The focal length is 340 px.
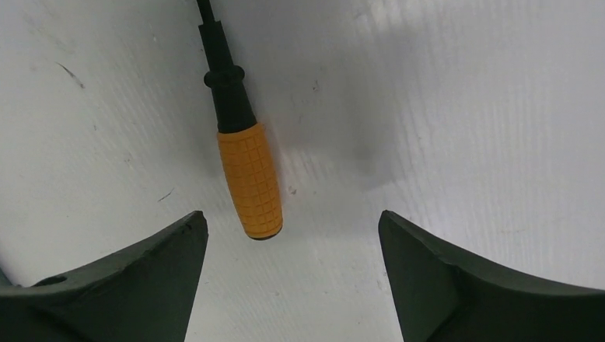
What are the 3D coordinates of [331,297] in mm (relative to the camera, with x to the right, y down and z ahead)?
(18, 78, 205)

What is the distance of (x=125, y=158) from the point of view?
161 mm

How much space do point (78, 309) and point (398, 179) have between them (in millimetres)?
136

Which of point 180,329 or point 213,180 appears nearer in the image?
point 180,329

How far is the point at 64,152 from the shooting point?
0.161 metres

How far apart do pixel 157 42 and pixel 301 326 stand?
0.186 metres

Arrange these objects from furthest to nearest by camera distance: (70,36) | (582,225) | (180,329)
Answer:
(582,225) > (70,36) > (180,329)

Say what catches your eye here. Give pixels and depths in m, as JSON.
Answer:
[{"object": "screwdriver", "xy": [250, 182], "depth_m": 0.143}]

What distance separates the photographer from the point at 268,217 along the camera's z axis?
15.3 centimetres

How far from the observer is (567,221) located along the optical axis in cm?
17.0

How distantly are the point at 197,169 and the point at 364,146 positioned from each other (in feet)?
0.265

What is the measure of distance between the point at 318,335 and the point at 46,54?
0.216m

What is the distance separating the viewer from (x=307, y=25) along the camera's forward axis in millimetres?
130

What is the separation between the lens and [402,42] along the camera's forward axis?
0.131 m

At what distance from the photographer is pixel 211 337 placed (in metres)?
0.230

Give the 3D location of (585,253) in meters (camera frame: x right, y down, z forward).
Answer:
(0.151, 0.044, 0.180)

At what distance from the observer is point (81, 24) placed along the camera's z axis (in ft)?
0.433

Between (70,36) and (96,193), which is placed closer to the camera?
(70,36)
